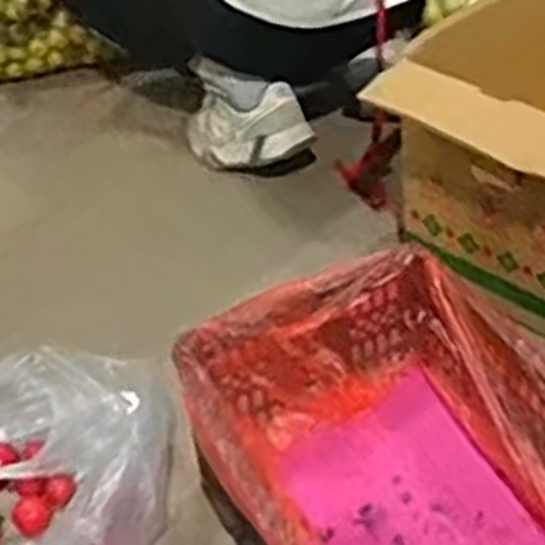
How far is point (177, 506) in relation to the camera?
1093 mm

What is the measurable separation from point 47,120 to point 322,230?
60.4 centimetres

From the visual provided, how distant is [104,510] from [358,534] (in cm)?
24.6

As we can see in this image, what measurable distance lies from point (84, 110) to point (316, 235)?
1.872 feet

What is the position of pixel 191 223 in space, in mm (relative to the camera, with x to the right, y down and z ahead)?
(-122, -76, 1517)

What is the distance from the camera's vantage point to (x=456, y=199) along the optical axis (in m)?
1.202

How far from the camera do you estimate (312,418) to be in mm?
1081

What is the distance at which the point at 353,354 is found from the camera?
107.5 centimetres

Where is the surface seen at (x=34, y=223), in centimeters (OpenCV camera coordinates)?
(-35.2, -7.5, 150.8)

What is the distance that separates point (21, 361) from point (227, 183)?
589 mm

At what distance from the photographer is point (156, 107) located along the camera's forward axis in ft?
5.913

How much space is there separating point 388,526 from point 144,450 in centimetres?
25.1

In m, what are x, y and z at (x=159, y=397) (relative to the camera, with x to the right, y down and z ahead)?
(-0.119, 0.132, 1.078)

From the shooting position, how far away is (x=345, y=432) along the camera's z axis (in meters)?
1.067

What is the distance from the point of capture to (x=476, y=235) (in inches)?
47.97

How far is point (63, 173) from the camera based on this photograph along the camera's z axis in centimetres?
159.8

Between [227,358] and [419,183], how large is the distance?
395 millimetres

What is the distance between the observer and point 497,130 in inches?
39.66
